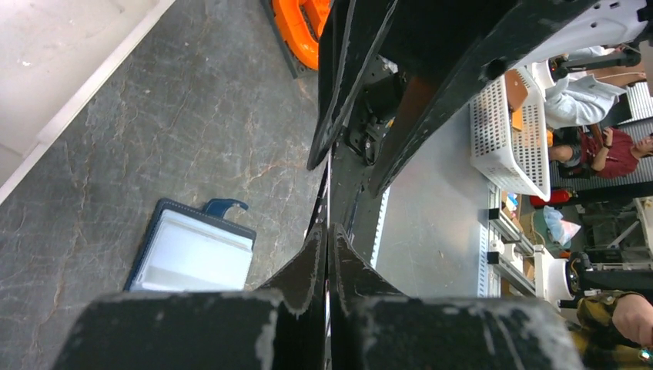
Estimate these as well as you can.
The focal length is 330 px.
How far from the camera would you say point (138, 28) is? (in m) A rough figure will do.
approx. 0.25 m
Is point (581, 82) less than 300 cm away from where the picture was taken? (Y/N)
Y
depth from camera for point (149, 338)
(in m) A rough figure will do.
approx. 0.03 m
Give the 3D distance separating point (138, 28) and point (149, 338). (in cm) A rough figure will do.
approx. 29 cm
